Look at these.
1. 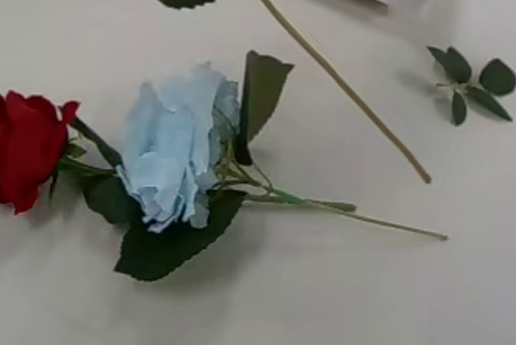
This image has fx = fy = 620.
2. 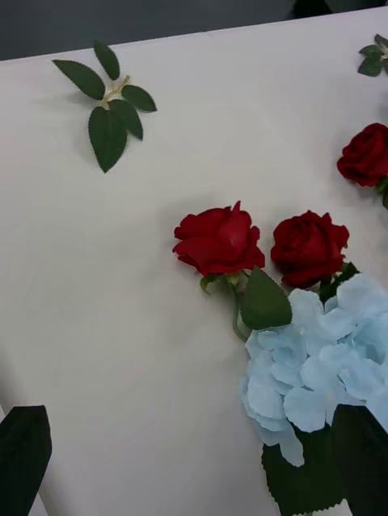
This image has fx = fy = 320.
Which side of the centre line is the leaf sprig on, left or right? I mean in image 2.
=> left
